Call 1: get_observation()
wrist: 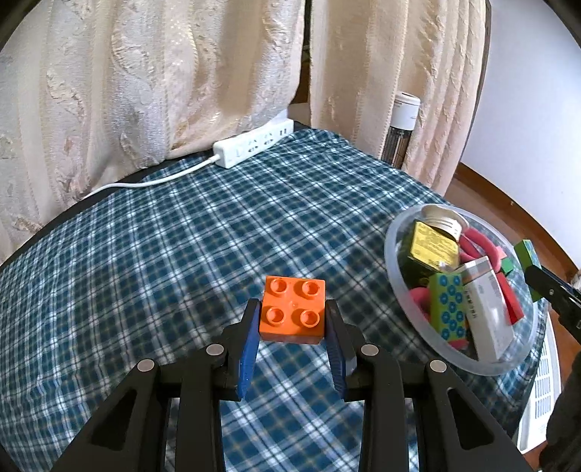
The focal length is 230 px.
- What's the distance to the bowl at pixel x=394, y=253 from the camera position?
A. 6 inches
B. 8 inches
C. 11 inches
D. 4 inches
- B. 8 inches
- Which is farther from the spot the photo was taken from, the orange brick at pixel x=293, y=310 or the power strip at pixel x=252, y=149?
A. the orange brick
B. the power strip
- B. the power strip
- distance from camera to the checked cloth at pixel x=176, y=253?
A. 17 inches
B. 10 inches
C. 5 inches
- B. 10 inches
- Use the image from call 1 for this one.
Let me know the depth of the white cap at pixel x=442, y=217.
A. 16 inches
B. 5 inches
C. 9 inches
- C. 9 inches
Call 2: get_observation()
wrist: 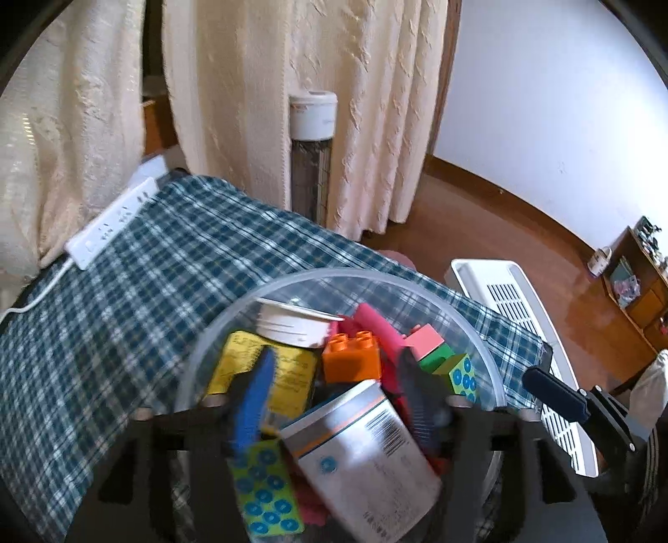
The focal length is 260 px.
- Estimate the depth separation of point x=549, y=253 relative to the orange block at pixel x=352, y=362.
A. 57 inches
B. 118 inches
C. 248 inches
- A. 57 inches
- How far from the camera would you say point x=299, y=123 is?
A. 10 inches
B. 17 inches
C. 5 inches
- B. 17 inches
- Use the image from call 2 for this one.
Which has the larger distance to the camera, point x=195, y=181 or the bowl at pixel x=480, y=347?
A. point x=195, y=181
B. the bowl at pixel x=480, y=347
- A. point x=195, y=181
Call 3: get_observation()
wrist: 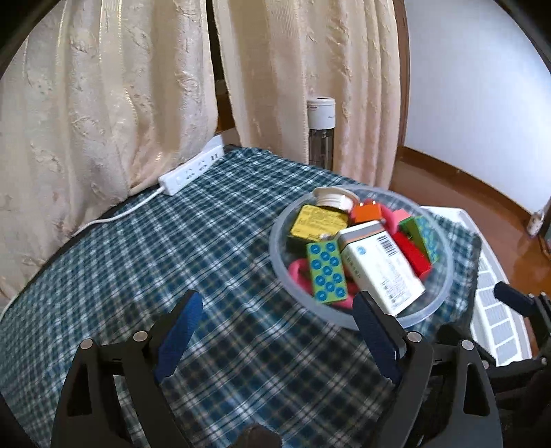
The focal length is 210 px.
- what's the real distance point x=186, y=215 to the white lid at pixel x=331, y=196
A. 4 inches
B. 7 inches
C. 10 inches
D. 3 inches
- C. 10 inches
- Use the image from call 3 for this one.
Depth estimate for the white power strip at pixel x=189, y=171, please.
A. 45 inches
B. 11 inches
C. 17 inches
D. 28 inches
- C. 17 inches
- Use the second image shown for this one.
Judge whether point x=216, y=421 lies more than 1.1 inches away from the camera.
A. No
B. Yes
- B. Yes
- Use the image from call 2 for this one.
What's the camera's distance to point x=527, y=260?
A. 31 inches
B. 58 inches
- B. 58 inches
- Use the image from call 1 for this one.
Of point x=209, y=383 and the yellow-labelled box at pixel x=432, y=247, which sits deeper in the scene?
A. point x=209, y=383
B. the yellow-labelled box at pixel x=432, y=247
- B. the yellow-labelled box at pixel x=432, y=247
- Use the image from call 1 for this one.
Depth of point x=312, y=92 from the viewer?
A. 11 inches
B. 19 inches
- B. 19 inches
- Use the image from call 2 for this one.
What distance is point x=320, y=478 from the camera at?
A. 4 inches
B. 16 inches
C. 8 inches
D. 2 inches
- A. 4 inches
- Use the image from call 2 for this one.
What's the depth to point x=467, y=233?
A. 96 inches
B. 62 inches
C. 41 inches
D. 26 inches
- B. 62 inches
